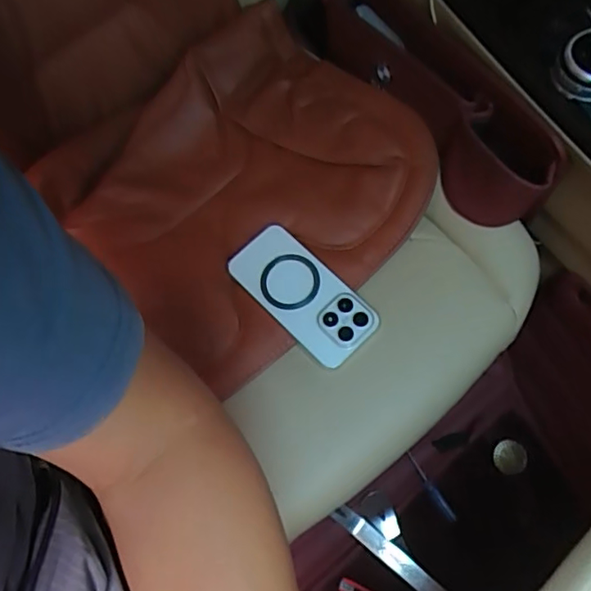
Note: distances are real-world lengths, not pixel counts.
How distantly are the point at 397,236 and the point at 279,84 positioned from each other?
252mm

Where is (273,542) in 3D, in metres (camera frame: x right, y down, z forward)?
(-0.010, 0.119, 0.267)

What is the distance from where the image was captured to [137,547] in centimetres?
26.3

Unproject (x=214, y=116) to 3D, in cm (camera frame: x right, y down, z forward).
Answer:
(-9.6, -21.4, 66.4)

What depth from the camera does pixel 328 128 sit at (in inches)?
24.34

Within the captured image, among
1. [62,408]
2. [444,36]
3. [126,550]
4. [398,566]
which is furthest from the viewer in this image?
[398,566]

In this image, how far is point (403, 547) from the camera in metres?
0.651

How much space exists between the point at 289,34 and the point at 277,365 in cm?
43.4

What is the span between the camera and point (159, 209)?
0.642 metres

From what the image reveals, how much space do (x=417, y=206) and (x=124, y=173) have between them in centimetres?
33.7

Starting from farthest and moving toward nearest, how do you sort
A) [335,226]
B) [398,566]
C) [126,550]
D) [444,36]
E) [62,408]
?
[398,566], [335,226], [444,36], [126,550], [62,408]

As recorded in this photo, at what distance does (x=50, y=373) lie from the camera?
227 millimetres

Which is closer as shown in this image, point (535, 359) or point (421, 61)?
point (421, 61)

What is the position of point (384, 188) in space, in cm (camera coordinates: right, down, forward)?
(9.4, -11.3, 58.5)

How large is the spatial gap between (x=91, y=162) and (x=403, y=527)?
1.881 ft

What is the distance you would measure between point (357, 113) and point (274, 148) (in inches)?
4.00

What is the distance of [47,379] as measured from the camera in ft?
0.743

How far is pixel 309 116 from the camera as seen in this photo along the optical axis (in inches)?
24.79

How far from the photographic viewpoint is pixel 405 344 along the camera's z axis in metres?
0.509

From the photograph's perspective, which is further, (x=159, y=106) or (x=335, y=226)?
(x=159, y=106)

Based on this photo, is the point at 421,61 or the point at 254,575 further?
the point at 421,61

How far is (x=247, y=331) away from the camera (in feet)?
1.764

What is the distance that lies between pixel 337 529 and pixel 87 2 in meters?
0.688
